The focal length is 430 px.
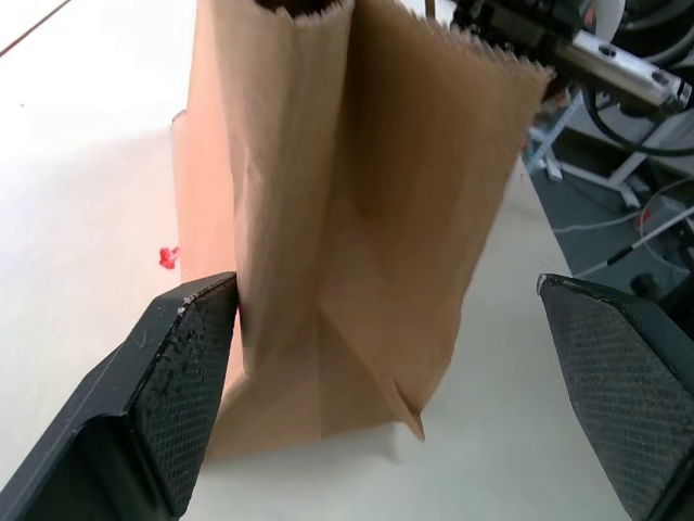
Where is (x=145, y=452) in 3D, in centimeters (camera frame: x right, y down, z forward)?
(-2.8, 2.6, 5.9)

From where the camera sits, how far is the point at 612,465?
0.075 metres

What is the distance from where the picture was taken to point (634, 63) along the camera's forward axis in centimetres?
14.7

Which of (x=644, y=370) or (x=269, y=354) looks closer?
(x=644, y=370)

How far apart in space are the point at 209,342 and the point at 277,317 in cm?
1.7

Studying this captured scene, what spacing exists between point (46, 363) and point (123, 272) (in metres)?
0.048

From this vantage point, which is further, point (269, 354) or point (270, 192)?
point (269, 354)

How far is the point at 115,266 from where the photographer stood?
0.194 metres

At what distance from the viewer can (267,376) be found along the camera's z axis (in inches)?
4.45

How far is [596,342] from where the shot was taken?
7.7cm

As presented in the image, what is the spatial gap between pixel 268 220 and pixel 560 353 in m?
0.067

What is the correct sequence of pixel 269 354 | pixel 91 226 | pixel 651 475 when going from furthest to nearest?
pixel 91 226 → pixel 269 354 → pixel 651 475

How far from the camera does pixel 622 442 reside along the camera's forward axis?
71 millimetres

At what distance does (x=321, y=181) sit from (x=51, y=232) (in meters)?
0.179

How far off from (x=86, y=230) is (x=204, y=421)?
16.4 centimetres

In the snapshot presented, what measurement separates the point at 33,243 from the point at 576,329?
0.213m

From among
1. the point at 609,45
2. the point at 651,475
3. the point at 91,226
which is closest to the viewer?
the point at 651,475

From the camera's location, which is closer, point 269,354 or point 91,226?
point 269,354

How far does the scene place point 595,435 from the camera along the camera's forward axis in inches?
3.12

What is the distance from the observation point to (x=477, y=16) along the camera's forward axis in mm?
152

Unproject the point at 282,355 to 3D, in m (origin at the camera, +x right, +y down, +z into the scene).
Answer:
(-0.016, 0.024, 0.110)

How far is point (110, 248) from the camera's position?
0.652 feet

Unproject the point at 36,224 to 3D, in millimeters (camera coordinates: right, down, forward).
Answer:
(-142, -18, 194)
